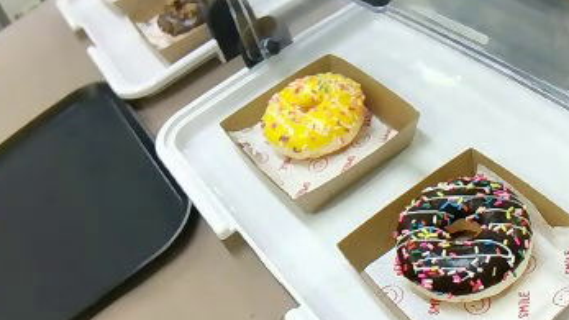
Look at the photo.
The yellow donut seen at (317, 114) is approximately 92 mm in width.
The sprinkled donut seen at (448, 265) measures 89 mm across.
Comparing how far the sprinkled donut seen at (448, 265) and the yellow donut seen at (317, 114) are from the camera, the farther is the yellow donut.
